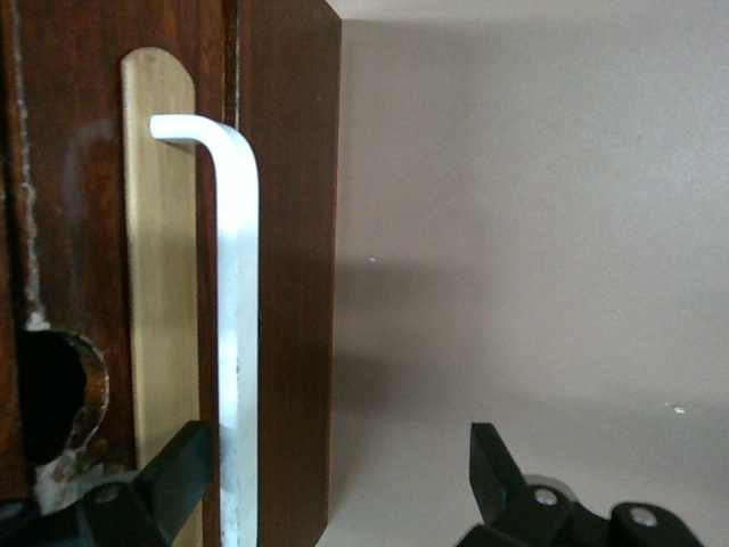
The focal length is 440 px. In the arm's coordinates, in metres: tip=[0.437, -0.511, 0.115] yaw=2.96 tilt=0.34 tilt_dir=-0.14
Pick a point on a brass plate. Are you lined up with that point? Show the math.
Brass plate: pixel (161, 252)
Spot straight below the gripper: (416, 356)
Gap right in the image ≈ -0.048 m
Gap up in the image ≈ 0.074 m
Image right, in the arm's axes = (cos(yaw), sin(yaw)) = (cos(2.96), sin(2.96)) = (-0.984, 0.181)
Image up, in the arm's axes = (-sin(yaw), cos(yaw)) = (-0.181, -0.984)
Move = gap right * image right + gap up * image up = -0.048 * (-0.984, 0.181) + 0.074 * (-0.181, -0.984) = (0.034, -0.082) m
New position = tip + move = (0.437, -0.511) + (0.034, -0.082) = (0.471, -0.593) m
Distance to move = sqrt(0.034^2 + (-0.082)^2) = 0.089 m
Lined up (within 0.02 m)? 0.089 >= 0.02, so no
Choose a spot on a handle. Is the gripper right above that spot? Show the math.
Handle: pixel (237, 320)
Spot straight below the gripper: (416, 356)
Gap right in the image ≈ -0.020 m
Gap up in the image ≈ 0.052 m
Image right, in the arm's axes = (cos(yaw), sin(yaw)) = (cos(2.96), sin(2.96)) = (-0.984, 0.181)
Image up, in the arm's axes = (-sin(yaw), cos(yaw)) = (-0.181, -0.984)
Move = gap right * image right + gap up * image up = -0.020 * (-0.984, 0.181) + 0.052 * (-0.181, -0.984) = (0.010, -0.055) m
New position = tip + move = (0.437, -0.511) + (0.010, -0.055) = (0.447, -0.566) m
Distance to move = sqrt(0.010^2 + (-0.055)^2) = 0.056 m
Lined up (within 0.02 m)? 0.056 >= 0.02, so no
